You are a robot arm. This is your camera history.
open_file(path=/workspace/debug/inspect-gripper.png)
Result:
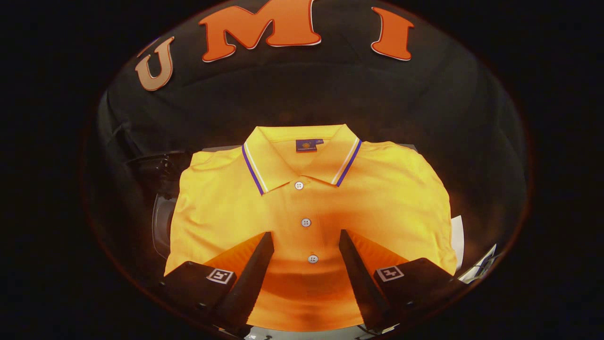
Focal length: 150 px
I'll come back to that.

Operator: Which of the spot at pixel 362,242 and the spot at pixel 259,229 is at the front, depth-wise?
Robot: spot at pixel 362,242
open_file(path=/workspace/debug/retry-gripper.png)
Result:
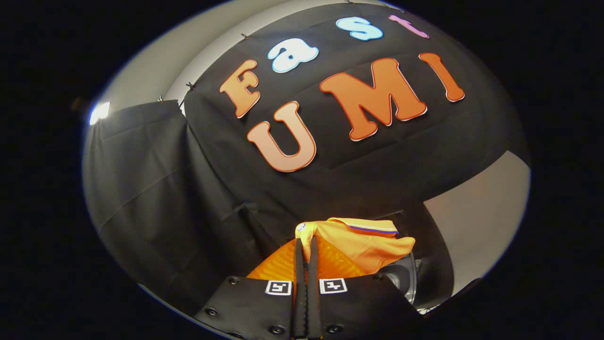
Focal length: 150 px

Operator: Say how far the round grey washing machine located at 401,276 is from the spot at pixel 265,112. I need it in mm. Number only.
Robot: 934
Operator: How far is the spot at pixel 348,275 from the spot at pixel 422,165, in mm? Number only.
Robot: 674
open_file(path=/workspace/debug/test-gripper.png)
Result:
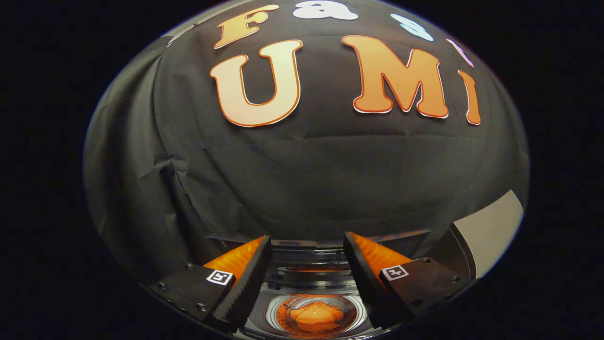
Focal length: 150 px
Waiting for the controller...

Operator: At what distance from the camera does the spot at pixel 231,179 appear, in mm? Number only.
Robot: 575
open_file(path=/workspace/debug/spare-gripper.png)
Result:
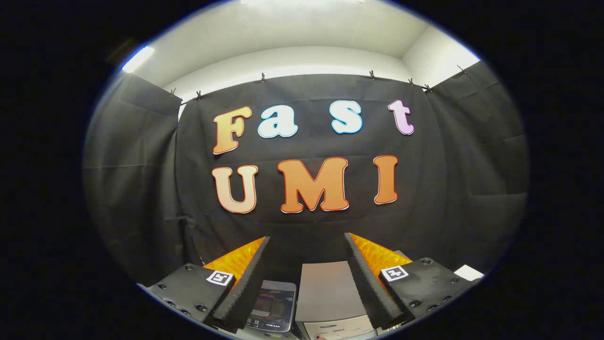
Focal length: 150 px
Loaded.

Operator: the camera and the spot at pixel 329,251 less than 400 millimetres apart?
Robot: Nope.
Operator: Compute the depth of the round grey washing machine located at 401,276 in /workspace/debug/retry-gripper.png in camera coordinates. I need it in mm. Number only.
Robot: 317
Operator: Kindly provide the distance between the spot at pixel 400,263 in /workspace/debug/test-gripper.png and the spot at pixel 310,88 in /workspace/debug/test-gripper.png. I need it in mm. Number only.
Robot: 457
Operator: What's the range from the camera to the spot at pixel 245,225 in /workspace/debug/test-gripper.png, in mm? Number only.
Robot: 717
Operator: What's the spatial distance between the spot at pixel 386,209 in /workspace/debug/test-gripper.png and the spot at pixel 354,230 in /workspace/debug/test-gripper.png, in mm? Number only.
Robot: 181
